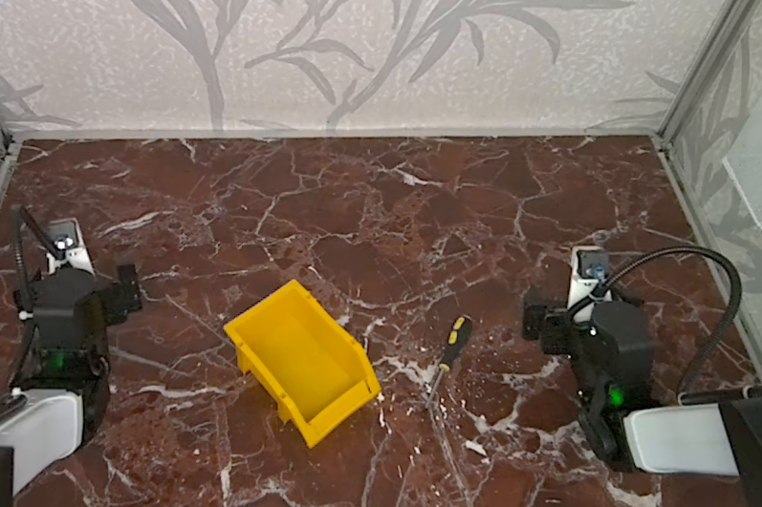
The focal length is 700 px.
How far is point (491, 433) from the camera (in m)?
0.901
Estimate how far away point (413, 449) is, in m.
0.889
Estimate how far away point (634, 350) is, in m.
0.702
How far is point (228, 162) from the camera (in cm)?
120.7
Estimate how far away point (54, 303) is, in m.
0.688
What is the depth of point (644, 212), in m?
1.134
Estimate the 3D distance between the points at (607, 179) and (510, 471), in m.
0.543
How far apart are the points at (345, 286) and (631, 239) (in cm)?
46.1
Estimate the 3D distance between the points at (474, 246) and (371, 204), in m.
0.177
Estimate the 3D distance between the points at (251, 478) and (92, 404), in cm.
27.8
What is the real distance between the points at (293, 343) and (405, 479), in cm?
23.1
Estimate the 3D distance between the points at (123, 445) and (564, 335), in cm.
56.5
